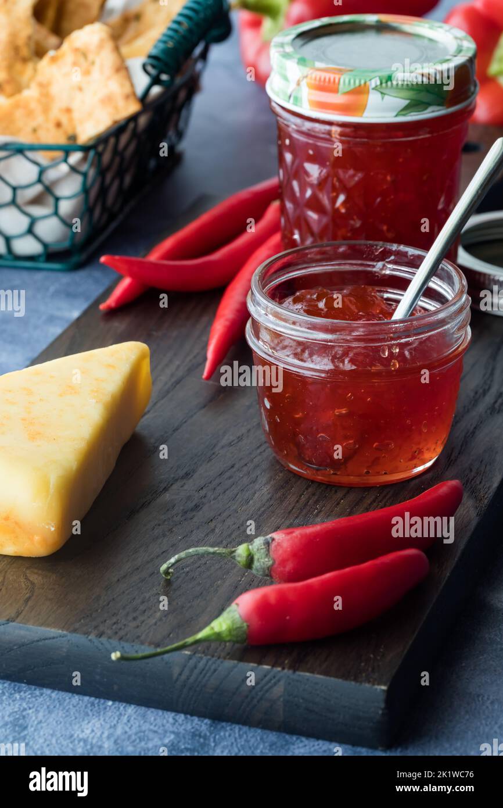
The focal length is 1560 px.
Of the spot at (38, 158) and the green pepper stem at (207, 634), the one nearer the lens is the green pepper stem at (207, 634).
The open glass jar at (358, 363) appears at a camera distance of 49.0 cm.
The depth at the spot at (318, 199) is 57.7 cm.
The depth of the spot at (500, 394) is 56.1 cm.
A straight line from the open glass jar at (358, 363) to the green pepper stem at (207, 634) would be 10.4 cm long.
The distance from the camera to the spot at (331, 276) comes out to 54.7 cm.
